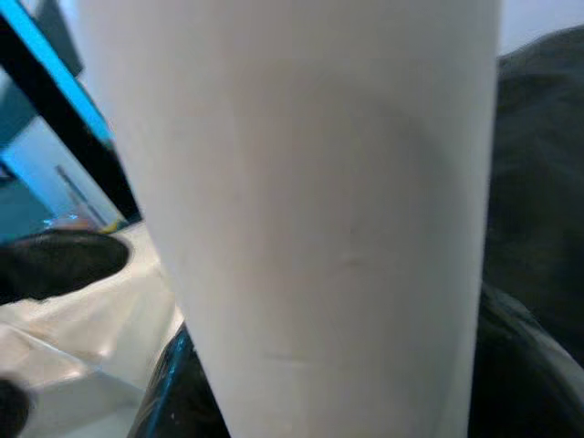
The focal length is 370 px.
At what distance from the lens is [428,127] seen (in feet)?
0.15

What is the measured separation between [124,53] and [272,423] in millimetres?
57

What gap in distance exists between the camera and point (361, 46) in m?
0.04

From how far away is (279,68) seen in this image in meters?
0.04

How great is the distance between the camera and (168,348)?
0.07 meters

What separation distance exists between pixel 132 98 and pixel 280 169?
0.071 ft

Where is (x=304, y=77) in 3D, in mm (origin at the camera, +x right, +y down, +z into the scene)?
(1, -16, 43)

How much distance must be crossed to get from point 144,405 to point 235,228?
3.3 cm

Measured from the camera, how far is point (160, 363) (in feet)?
0.21

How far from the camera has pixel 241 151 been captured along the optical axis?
46mm

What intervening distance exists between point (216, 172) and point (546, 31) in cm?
45.3

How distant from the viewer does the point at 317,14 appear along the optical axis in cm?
4.1

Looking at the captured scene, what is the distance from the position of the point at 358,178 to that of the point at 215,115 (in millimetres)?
20

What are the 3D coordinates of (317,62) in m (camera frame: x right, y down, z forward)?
(0.003, -0.018, 0.043)

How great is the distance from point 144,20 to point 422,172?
39mm

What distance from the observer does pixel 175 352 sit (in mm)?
64

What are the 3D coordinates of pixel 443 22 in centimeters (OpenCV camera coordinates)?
(1.8, -2.3, 4.4)

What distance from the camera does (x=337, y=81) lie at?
4.4 cm
